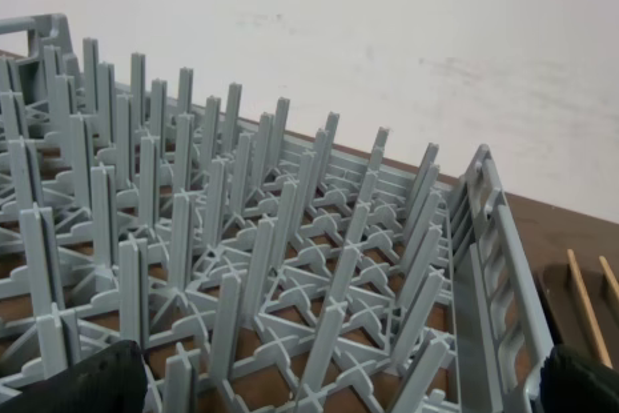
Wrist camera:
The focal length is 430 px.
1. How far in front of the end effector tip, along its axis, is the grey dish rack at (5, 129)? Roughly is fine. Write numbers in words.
Thirty-one centimetres
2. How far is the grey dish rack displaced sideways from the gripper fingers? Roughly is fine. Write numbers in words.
Left by thirty-one centimetres
